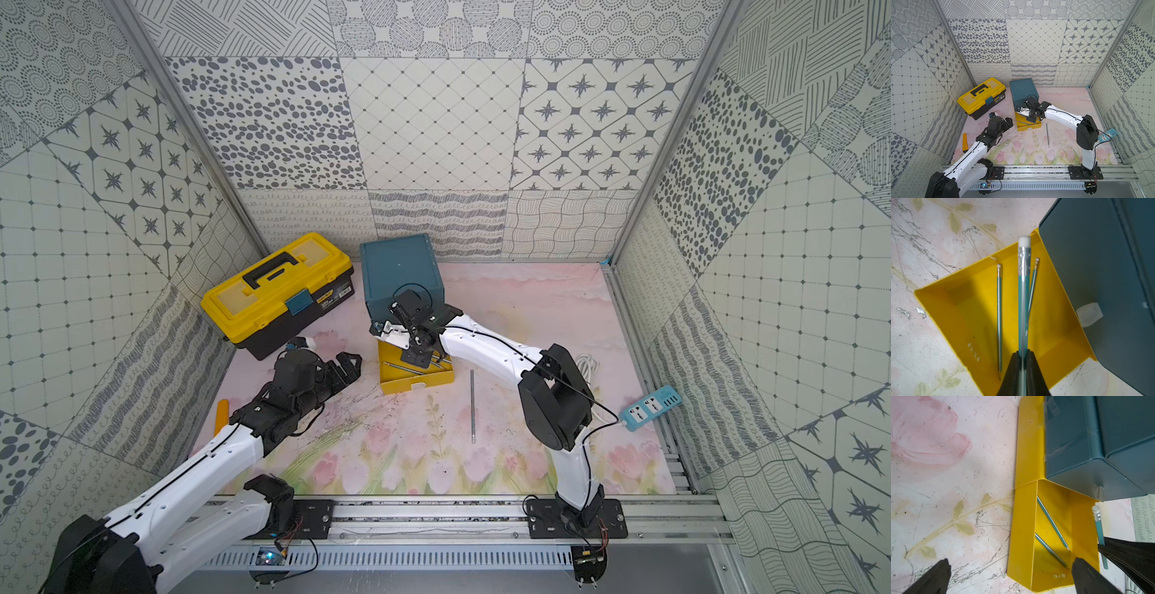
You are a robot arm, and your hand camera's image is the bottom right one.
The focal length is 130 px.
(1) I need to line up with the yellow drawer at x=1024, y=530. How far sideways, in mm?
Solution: Right: 20 millimetres
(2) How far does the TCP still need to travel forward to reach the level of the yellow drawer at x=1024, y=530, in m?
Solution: 0.090 metres
